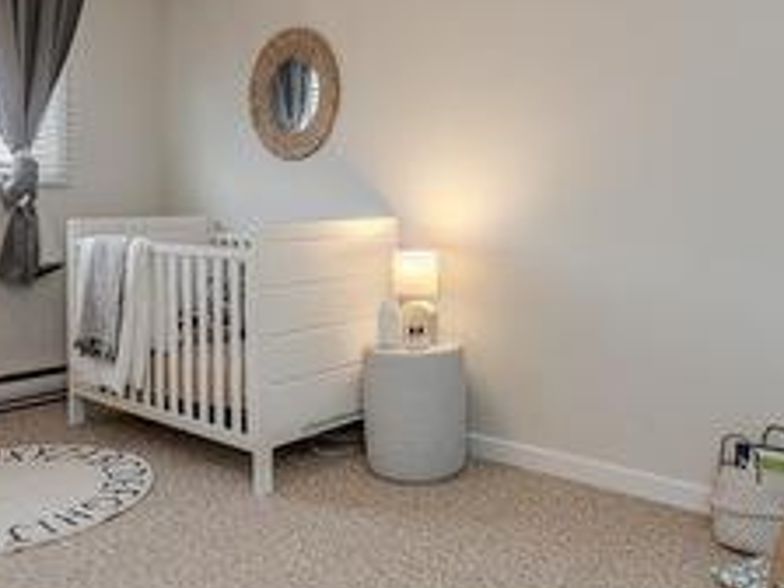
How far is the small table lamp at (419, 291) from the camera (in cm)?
300.6
